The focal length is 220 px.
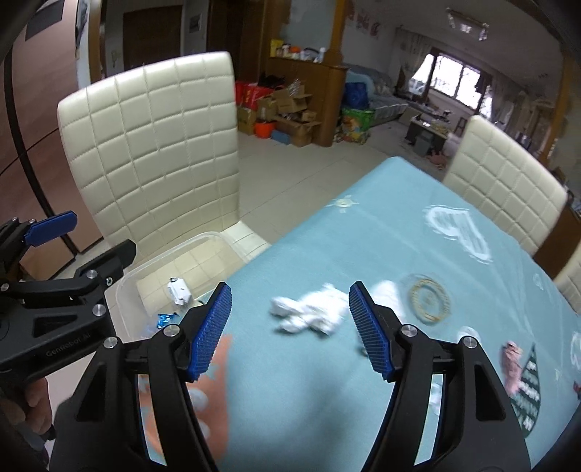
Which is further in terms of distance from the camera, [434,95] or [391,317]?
[434,95]

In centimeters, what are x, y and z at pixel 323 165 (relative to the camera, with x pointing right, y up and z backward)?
(29.4, 59.4, -190.0)

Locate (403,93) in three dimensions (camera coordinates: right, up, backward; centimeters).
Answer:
(273.5, 337.3, -410.7)

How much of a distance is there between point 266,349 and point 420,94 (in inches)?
240.12

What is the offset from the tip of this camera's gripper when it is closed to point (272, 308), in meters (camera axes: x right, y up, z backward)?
(-0.017, -0.032, -0.066)

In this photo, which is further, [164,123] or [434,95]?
[434,95]

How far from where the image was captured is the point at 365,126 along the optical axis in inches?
88.22

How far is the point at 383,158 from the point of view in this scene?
2212mm

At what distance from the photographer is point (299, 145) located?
6.871 feet

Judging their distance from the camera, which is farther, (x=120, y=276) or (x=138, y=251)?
(x=138, y=251)

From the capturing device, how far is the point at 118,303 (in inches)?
11.96

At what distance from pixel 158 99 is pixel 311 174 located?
1.523 m

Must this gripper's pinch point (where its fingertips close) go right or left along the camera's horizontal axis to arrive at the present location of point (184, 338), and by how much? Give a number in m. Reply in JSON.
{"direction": "left", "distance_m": 0.041}

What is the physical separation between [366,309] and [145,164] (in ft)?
1.548

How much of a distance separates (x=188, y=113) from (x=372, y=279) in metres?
0.452

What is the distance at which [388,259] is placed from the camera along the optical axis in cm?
26.2

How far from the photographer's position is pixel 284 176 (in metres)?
1.714

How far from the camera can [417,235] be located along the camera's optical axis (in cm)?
29.8

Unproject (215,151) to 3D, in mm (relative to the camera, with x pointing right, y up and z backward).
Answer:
(-174, 191, -483)

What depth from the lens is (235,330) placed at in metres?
0.186

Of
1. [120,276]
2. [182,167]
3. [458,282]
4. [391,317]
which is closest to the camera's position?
[391,317]

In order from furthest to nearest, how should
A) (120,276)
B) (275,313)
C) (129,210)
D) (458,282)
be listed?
(129,210), (458,282), (275,313), (120,276)

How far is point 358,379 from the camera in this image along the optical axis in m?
0.163

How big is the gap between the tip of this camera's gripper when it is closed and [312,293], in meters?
0.097

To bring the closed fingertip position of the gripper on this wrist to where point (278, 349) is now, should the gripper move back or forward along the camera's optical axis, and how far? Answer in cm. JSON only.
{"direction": "forward", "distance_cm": 4.9}

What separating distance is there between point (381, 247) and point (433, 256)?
88 millimetres

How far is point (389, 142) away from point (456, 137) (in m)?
3.155
